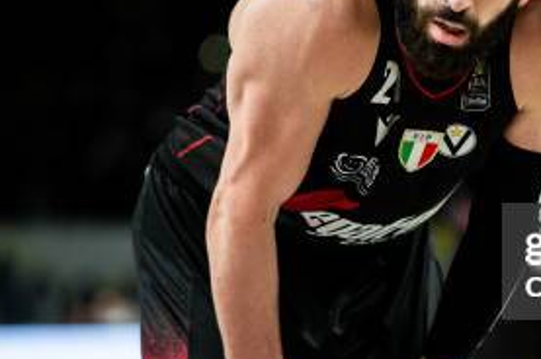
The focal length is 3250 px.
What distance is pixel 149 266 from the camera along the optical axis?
6455 mm

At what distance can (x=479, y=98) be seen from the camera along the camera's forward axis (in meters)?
5.71

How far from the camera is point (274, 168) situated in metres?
5.42

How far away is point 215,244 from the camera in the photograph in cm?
555

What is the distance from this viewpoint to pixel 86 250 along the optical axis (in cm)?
2303

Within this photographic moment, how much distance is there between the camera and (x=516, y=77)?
5751mm

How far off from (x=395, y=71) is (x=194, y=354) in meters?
0.80

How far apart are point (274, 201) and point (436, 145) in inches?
16.8

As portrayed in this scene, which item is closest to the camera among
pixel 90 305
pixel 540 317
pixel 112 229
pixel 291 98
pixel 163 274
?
pixel 291 98

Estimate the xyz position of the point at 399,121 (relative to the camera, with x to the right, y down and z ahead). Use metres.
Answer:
(0.22, -0.10, 5.65)

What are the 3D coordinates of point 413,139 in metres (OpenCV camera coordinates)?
(0.25, -0.07, 5.72)

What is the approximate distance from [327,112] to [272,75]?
218mm

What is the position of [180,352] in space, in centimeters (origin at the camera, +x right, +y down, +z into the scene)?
(-17, 32, 611)

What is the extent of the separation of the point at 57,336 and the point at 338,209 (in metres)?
6.89

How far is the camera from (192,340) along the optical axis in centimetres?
610

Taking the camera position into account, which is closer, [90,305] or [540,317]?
[540,317]

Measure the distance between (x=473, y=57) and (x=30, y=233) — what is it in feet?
57.5

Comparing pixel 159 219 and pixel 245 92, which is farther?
pixel 159 219

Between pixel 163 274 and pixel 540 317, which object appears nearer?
pixel 163 274

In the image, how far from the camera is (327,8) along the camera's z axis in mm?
5344

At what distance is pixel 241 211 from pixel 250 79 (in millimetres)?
234

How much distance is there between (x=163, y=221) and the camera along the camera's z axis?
645cm

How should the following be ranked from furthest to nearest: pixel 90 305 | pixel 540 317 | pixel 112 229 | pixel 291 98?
pixel 112 229
pixel 90 305
pixel 540 317
pixel 291 98
